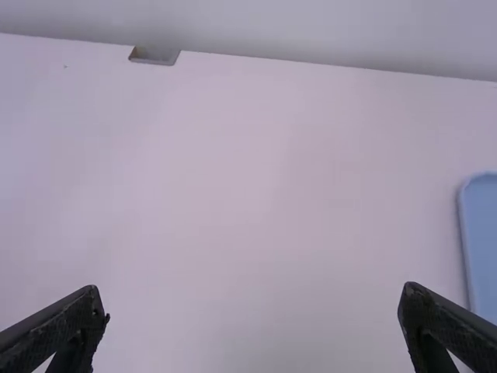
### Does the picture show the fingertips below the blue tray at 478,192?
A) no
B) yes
B) yes

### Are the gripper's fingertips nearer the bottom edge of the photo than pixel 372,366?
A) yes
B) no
B) no

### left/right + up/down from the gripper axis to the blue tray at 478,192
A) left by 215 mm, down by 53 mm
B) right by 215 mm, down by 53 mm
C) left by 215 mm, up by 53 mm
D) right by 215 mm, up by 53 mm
B) right by 215 mm, down by 53 mm

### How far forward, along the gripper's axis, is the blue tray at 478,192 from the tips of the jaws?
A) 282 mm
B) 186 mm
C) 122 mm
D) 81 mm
B) 186 mm

